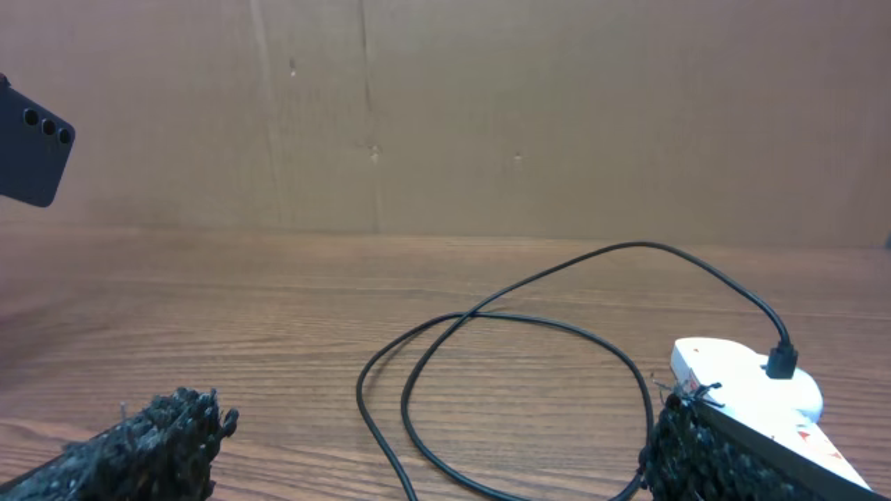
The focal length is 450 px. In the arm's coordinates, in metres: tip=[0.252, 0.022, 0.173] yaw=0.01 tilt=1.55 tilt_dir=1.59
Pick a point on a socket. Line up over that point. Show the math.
Socket: at (745, 397)
Going straight down, the gripper lands: below the picture
Gap right in the picture: about 0.184 m
Gap up in the picture: about 0.141 m
Picture right, in the arm's axes = (cos(yaw), sin(yaw)) = (cos(0.01), sin(0.01)) = (1.000, 0.010)
Picture up, in the arm's axes = (-sin(yaw), cos(yaw)) = (-0.010, 1.000)
Move = gap right * picture right + gap up * picture up = 0.184 * (1.000, 0.010) + 0.141 * (-0.010, 1.000) = (0.183, 0.143) m
New position = tip + move = (0.252, 0.022) + (0.183, 0.143) = (0.435, 0.165) m
Length of the move = sqrt(0.183^2 + 0.143^2) = 0.232 m
Lined up to begin with (within 0.02 m)? 0.232 >= 0.02, so no
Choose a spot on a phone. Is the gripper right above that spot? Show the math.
Phone: at (31, 142)
Going straight down, the gripper lands: below the picture
Gap right in the picture: about -0.310 m
Gap up in the picture: about 0.262 m
Picture right, in the arm's axes = (cos(yaw), sin(yaw)) = (cos(0.01), sin(0.01)) = (1.000, 0.010)
Picture up, in the arm's axes = (-sin(yaw), cos(yaw)) = (-0.010, 1.000)
Move = gap right * picture right + gap up * picture up = -0.310 * (1.000, 0.010) + 0.262 * (-0.010, 1.000) = (-0.313, 0.259) m
New position = tip + move = (0.252, 0.022) + (-0.313, 0.259) = (-0.061, 0.281) m
Length of the move = sqrt((-0.313)^2 + 0.259^2) = 0.406 m
Lined up (within 0.02 m)? 0.406 >= 0.02, so no
